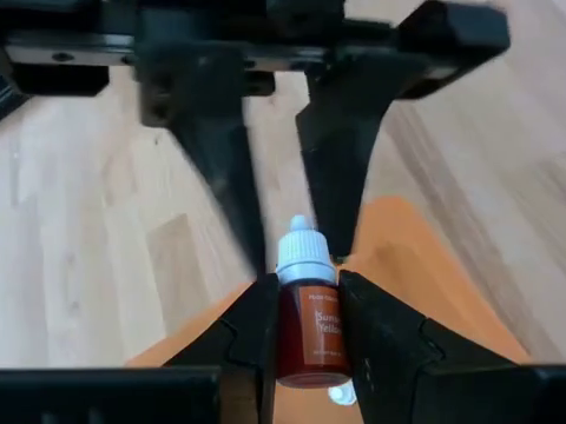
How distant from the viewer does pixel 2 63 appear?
10.7 centimetres

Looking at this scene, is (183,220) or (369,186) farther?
(183,220)

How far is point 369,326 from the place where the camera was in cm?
7.8

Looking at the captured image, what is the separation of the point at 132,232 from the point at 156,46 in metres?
0.289

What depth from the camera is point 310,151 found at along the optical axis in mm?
150

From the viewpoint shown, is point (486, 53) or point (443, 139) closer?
point (486, 53)

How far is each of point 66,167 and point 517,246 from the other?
17.55 inches

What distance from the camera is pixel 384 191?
281 mm

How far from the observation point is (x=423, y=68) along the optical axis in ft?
0.465

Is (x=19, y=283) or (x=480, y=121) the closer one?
(x=480, y=121)

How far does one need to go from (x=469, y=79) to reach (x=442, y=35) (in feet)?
0.558

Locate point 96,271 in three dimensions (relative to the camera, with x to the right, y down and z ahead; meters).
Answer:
(-0.185, 0.059, 0.370)

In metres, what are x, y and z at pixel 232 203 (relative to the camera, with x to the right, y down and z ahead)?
(-0.016, -0.003, 0.118)

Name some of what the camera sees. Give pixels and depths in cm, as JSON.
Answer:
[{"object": "white cap", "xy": [301, 250], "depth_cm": 10.1}]

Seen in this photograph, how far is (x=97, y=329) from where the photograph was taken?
349 mm

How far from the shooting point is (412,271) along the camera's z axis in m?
0.258

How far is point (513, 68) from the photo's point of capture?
27.1cm
